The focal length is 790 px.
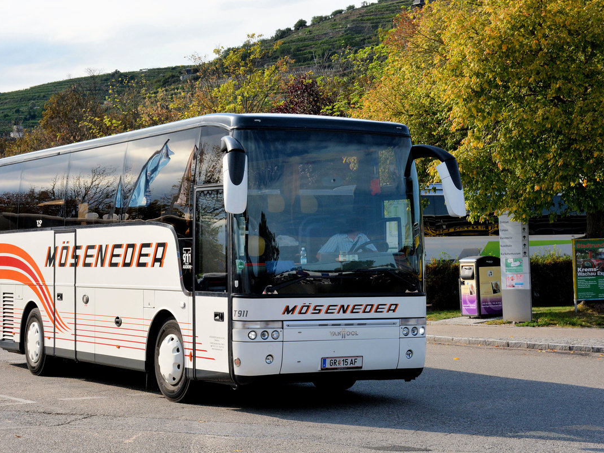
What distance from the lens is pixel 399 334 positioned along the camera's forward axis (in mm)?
8996

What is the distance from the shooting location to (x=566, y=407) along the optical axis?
353 inches

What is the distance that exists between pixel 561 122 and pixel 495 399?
895cm

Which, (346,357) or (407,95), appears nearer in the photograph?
(346,357)

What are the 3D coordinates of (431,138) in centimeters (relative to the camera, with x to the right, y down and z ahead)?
(362, -245, 2204)

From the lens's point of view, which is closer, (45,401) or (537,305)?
(45,401)

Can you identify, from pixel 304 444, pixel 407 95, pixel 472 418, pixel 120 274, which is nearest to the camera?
pixel 304 444

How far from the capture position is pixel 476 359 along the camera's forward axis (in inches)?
547

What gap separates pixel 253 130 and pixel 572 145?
34.8ft

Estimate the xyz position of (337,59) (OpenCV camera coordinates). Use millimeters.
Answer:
(2936, -13713, 64909)

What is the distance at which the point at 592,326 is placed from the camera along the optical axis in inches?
720

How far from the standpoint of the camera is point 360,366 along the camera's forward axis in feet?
28.8

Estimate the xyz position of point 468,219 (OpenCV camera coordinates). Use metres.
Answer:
(4.22, -0.19, 20.01)

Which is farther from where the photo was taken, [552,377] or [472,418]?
[552,377]

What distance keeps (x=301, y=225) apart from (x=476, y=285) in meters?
13.6

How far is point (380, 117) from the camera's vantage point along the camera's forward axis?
2262 cm

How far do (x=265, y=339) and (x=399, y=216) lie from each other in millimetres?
2138

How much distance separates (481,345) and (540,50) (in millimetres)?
6676

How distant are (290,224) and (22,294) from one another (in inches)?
268

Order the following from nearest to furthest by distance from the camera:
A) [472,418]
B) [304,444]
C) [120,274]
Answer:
[304,444]
[472,418]
[120,274]

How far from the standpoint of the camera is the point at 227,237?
8.56 m

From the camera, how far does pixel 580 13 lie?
1708cm

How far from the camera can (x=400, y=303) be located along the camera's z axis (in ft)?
29.5
